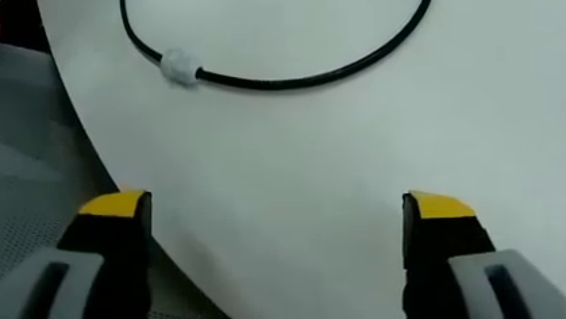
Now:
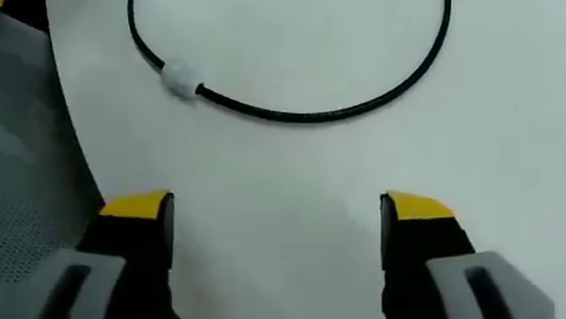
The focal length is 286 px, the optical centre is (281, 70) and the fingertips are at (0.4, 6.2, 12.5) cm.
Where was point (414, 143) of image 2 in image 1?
[418, 94]
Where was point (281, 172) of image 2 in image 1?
[289, 140]
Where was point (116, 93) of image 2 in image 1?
[122, 94]
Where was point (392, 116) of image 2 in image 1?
[391, 70]
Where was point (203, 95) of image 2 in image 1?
[203, 78]
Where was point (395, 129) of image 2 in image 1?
[394, 83]
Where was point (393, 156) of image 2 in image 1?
[399, 110]
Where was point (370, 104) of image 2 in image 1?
[369, 59]
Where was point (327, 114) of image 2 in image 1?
[327, 74]
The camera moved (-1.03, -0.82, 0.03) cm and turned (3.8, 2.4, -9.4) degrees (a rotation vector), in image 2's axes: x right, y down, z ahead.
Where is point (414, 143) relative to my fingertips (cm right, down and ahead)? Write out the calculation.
Match in image 1: (418, 94)
Lens distortion: too large to triangulate
Estimated depth ≈ 16.4 cm
Right of the camera ≈ 8.5 cm
Down from the camera ≈ 4.7 cm
Offset = (right, down, depth) - fingertips = (8.5, 4.7, 16.4) - (0.4, 6.2, 12.5) = (8.1, -1.5, 3.9) cm
If I closed now, would that point be between the fingertips? no
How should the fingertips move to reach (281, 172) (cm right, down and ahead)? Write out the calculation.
Match in image 1: (289, 140)
Lens distortion: small
Corrected for the turn = (289, 140) rotated by (-3.8, -2.4, 9.4) degrees = (264, 160)
Disparity in x = 264 - 281 = -17 px
Pixels from centre = 264 - 281 = -17 px
Depth = (focal length · move right - pixels from centre · move ahead) / disparity = (286 · (-1.03) - (-17) · 0.03) / (-17) = (-294.58 - (-0.51)) / (-17) = -294.07 / (-17) = 17.3 cm
Right of the camera ≈ 0.0 cm
Down from the camera ≈ 6.4 cm
Offset = (right, down, depth) - fingertips = (0.0, 6.4, 17.3) - (0.4, 6.2, 12.5) = (-0.4, 0.2, 4.8) cm
If I closed now, would that point be between the fingertips? no
